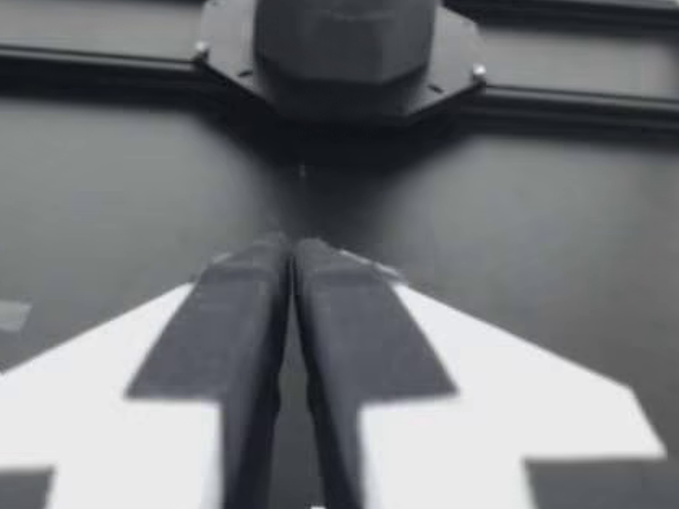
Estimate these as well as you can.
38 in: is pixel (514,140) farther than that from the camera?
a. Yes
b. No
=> b
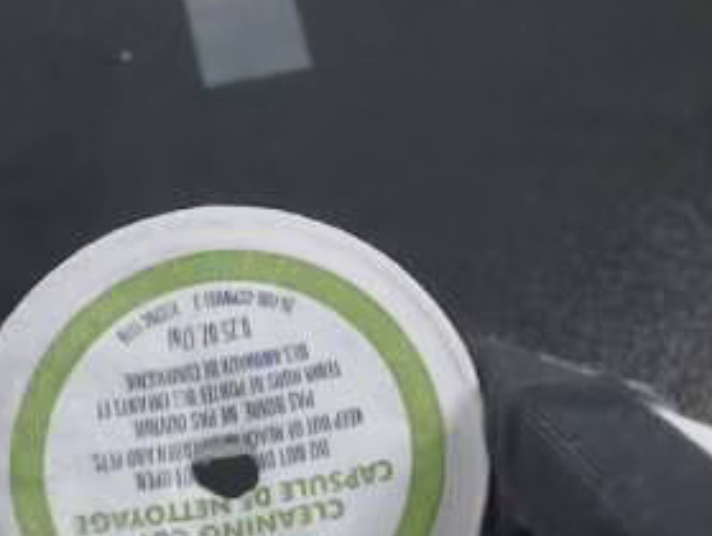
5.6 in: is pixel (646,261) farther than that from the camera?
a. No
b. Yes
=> b
